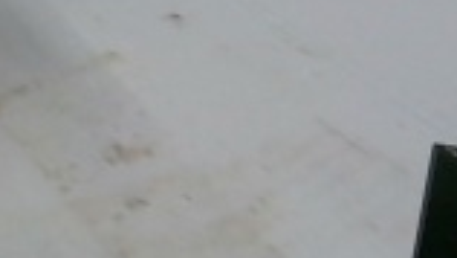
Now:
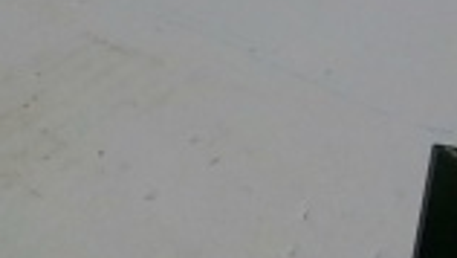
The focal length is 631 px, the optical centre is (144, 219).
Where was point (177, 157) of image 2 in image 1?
out of view
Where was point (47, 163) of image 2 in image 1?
out of view
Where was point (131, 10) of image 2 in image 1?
[372, 94]
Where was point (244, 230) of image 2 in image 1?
out of view
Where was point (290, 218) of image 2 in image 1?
out of view
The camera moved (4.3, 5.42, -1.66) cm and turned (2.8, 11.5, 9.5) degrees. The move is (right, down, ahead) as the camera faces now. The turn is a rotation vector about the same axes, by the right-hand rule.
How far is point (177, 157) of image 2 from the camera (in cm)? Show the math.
Match in image 1: out of view, so can't triangulate
Depth by eye ≈ 24.5 cm
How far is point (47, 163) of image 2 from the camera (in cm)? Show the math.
Match in image 1: out of view, so can't triangulate
Depth by eye ≈ 24.3 cm
